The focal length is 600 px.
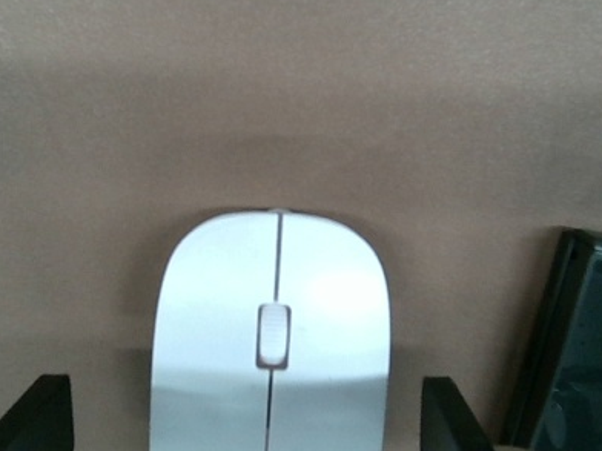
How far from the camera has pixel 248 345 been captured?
137 mm

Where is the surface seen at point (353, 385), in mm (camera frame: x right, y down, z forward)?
(12, 37, 140)

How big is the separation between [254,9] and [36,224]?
0.256 ft

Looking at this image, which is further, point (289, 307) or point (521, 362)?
point (521, 362)

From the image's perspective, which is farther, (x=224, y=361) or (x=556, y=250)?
(x=556, y=250)

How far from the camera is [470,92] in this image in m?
0.147

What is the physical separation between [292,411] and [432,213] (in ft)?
0.197

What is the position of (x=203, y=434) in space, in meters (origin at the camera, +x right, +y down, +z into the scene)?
(-0.023, 0.049, 0.143)

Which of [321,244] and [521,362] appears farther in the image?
[521,362]

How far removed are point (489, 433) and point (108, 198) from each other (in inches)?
4.87

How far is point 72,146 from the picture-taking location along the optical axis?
0.481 feet

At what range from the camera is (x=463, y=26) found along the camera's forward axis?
0.143 m

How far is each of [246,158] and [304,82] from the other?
2.4 centimetres

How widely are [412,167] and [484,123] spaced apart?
0.021 meters

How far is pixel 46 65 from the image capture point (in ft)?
0.463

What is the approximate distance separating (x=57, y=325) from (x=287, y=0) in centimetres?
10.4

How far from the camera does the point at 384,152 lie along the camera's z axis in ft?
0.493

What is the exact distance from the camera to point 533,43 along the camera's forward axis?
14.4 cm

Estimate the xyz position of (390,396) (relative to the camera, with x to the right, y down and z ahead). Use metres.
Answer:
(0.025, 0.047, 0.168)

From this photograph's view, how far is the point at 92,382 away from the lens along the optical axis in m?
0.164

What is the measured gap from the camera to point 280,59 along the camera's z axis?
0.143m
